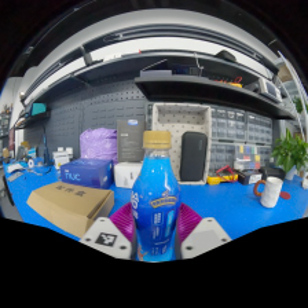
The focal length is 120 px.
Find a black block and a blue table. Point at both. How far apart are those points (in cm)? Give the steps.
Black block: at (193, 157), depth ≈ 48.8 cm
Blue table: at (234, 203), depth ≈ 31.0 cm
Difference across the image ≈ 18.8 cm
Depth difference = 48.8 − 31.0 = 17.8 cm
Total distance = √(difference across the image² + depth difference²) = √(18.8² + 17.8²) = 25.9 cm
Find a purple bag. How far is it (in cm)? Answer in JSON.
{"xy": [99, 143], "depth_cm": 53.7}
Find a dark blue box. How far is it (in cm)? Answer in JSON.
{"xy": [87, 173], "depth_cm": 36.4}
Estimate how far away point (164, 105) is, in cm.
47.5
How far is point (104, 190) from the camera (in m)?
0.312
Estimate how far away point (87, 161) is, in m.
0.460
